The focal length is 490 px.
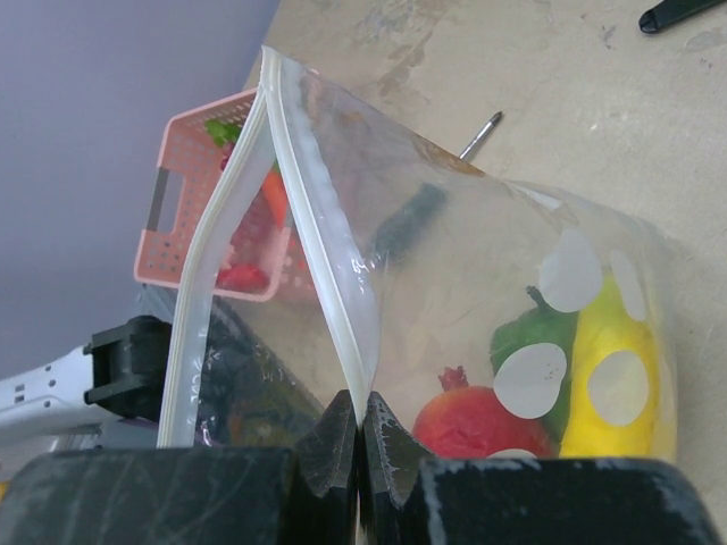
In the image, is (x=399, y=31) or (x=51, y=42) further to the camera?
(x=51, y=42)

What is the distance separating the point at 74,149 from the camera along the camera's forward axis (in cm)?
61.7

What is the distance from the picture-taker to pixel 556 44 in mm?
375

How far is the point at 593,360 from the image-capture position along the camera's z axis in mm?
204

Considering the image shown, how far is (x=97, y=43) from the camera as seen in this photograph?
0.585 m

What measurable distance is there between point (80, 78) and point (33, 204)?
167mm

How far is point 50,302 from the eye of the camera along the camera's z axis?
0.678 metres

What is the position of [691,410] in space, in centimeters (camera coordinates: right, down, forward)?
(18.3, 7.7, 27.0)

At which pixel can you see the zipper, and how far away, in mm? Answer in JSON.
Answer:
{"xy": [326, 250], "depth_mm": 127}

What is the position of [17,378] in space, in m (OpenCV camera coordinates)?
(-0.321, 0.099, 0.455)

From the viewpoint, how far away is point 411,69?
474 millimetres

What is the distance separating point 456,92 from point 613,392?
0.310 metres

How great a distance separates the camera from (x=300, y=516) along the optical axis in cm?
3.9

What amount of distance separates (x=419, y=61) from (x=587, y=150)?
201 mm

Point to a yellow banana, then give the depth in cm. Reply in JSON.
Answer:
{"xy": [610, 374], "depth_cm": 20.3}

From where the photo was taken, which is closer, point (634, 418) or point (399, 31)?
point (634, 418)

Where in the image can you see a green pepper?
(536, 330)

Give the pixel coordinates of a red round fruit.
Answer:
(474, 420)

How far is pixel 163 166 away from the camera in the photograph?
621 millimetres

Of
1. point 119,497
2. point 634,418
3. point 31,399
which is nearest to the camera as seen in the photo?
point 119,497
